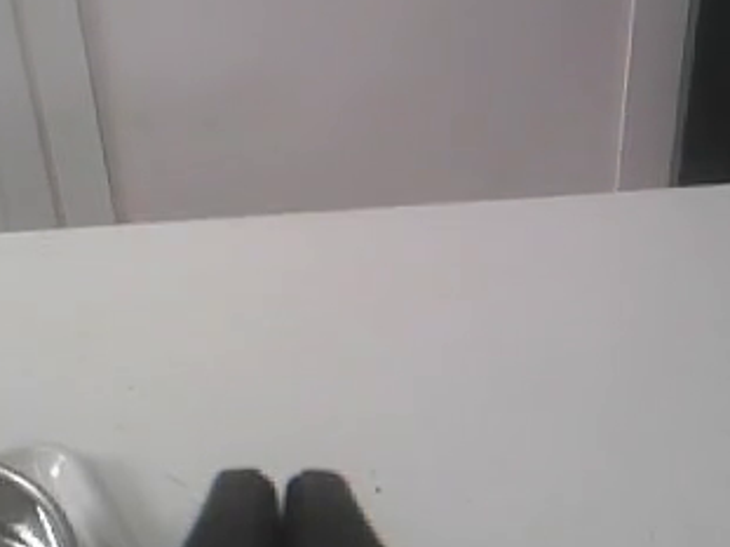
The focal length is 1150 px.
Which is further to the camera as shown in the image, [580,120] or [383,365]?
[580,120]

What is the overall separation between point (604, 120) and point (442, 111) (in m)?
0.165

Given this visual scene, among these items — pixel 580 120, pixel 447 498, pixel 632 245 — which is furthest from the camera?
pixel 580 120

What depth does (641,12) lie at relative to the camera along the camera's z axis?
3.755 ft

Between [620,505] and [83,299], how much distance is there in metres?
0.335

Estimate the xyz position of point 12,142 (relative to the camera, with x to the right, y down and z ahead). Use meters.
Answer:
(-0.364, -0.136, 1.168)

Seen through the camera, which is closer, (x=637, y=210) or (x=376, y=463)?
(x=376, y=463)

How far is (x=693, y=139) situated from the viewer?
122.1 centimetres

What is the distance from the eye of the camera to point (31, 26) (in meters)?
1.106

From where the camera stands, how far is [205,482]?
1.835ft

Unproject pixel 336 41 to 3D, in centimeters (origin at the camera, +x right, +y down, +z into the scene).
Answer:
(-2.8, -22.9, 113.5)

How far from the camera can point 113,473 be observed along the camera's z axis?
0.564m

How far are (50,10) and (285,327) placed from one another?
579 millimetres

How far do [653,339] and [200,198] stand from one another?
669 mm

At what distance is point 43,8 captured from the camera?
3.595 ft

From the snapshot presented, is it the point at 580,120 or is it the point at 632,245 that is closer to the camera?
the point at 632,245

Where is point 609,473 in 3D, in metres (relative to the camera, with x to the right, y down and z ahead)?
(0.115, 0.095, 0.568)

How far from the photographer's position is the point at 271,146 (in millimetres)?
1196

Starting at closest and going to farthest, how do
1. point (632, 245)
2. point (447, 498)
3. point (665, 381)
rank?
point (447, 498) → point (665, 381) → point (632, 245)

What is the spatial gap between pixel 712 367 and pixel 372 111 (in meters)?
0.611

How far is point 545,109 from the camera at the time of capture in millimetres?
1192

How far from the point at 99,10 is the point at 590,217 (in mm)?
569

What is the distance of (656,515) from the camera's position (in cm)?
54.5
